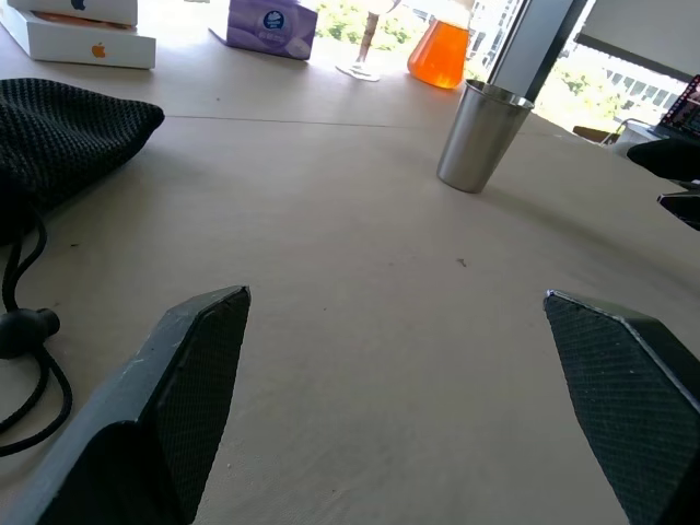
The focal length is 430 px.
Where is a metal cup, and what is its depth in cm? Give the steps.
Location: (492, 114)
Opposite edges: (461, 189), (501, 90)
Apparent span = √((501 − 461)² + (189 − 90)²) = 107 px
True span ≈ 9.5 cm
Distance from the camera = focal length × true span ÷ apparent span = 430 × 9.5 ÷ 107 = 38.2 cm
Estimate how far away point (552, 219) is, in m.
0.408
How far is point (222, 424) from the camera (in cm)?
8.5
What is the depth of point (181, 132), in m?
0.319
